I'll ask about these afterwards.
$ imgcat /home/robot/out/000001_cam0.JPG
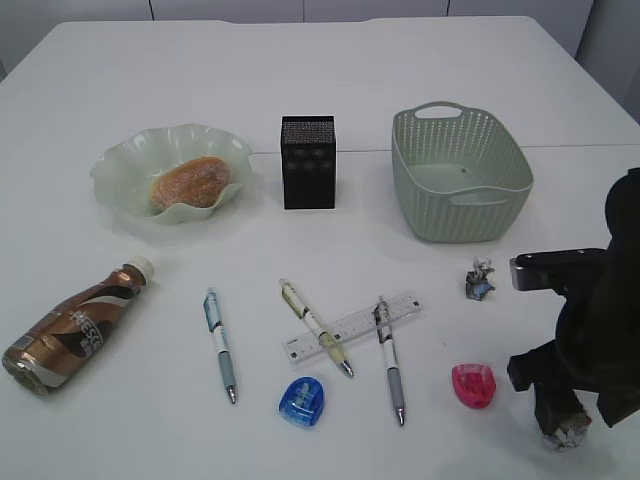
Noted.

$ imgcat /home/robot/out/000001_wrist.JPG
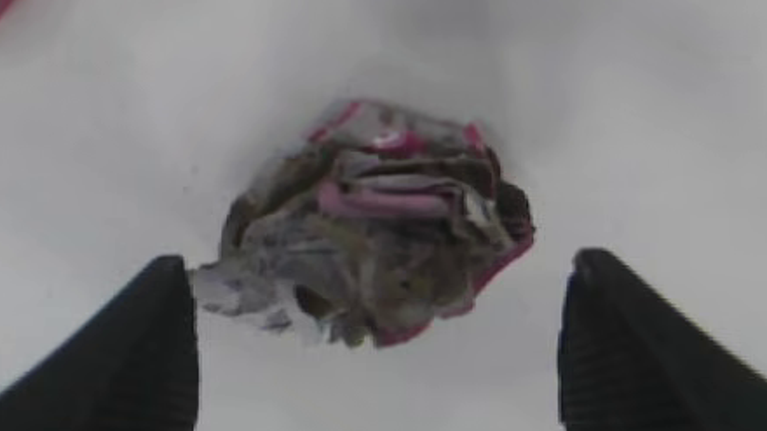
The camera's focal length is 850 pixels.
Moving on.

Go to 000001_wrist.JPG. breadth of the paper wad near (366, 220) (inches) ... 1.9
